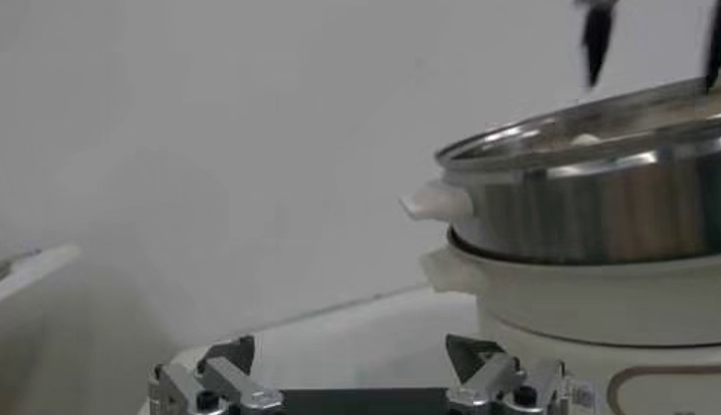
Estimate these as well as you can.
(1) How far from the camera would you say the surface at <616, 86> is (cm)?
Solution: 71
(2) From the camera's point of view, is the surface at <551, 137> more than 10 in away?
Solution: Yep
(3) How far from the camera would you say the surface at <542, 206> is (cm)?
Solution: 30
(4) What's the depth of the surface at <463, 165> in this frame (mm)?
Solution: 339
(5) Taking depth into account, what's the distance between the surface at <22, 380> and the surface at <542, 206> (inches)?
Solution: 31
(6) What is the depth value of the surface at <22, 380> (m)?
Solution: 0.69
